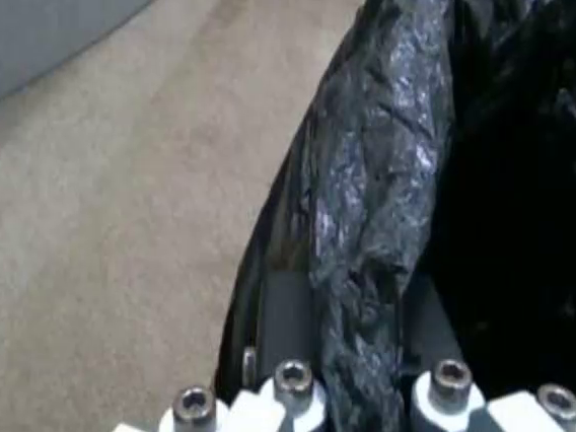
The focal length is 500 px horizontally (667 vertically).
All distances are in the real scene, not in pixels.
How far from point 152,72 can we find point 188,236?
0.254 meters

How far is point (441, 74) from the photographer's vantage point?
0.123 m

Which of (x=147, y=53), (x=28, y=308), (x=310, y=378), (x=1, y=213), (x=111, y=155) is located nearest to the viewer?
(x=310, y=378)

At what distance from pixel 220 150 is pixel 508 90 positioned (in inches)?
20.85

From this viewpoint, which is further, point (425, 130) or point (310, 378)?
point (425, 130)

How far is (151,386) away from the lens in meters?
0.444

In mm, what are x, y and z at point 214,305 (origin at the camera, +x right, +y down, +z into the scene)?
(-77, 71, 516)

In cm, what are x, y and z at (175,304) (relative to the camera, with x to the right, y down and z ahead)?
(-11.4, 6.9, 50.4)

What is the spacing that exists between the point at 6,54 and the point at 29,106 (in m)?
0.051

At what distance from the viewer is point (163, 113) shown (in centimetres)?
68.1

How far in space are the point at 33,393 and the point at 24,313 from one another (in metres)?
0.066

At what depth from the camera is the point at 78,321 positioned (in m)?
0.460

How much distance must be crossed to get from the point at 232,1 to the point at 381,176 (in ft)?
2.888

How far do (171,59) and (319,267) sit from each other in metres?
0.709

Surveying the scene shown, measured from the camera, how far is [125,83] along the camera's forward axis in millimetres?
693

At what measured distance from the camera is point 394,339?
91 millimetres

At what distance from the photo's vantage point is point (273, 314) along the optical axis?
0.102 metres

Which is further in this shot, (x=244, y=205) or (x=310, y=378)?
(x=244, y=205)

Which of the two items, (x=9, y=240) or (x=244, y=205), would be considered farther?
(x=244, y=205)

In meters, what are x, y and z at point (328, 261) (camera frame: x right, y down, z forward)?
(0.008, 0.007, 0.101)

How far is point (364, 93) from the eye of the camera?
11.9 centimetres

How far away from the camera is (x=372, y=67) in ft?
0.400

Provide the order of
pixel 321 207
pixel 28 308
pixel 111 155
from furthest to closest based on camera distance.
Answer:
1. pixel 111 155
2. pixel 28 308
3. pixel 321 207
